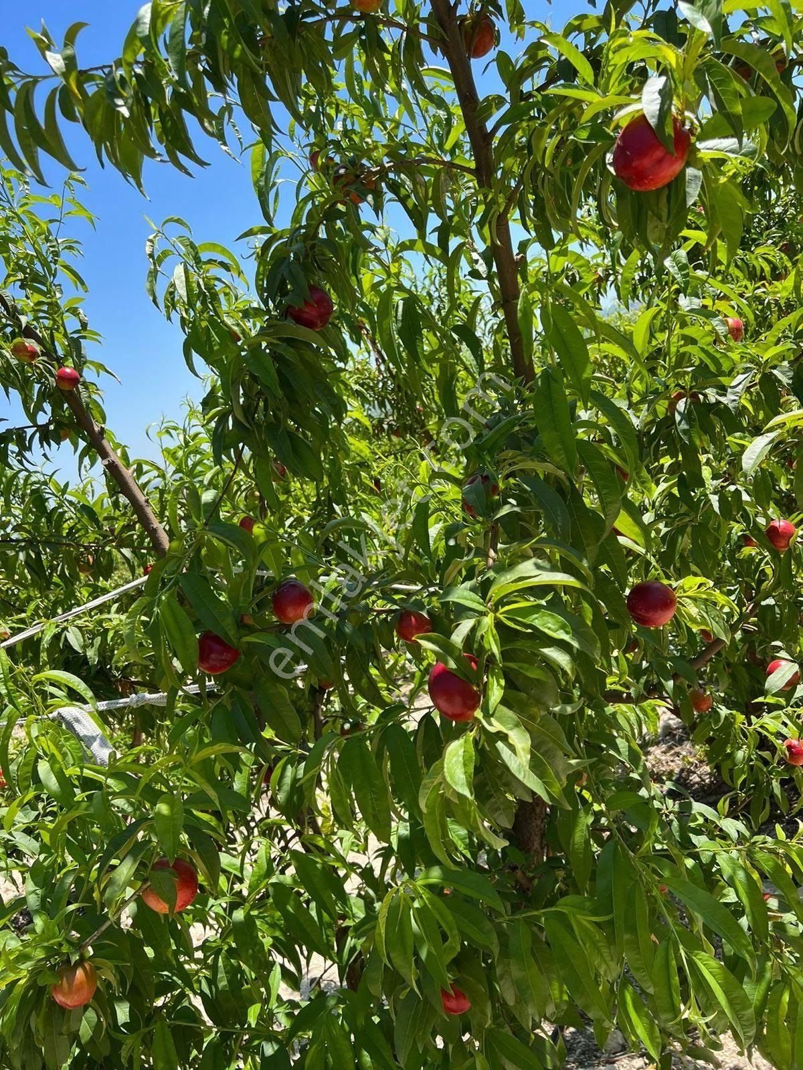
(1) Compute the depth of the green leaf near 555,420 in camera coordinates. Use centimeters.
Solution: The camera is 120.3 cm from the green leaf near 555,420.
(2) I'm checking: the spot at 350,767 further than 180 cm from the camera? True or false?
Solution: False
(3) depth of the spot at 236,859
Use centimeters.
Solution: Depth: 179.6 cm.
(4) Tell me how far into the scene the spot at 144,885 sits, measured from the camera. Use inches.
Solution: Roughly 54.5 in from the viewpoint.
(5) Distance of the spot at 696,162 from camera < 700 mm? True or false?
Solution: False
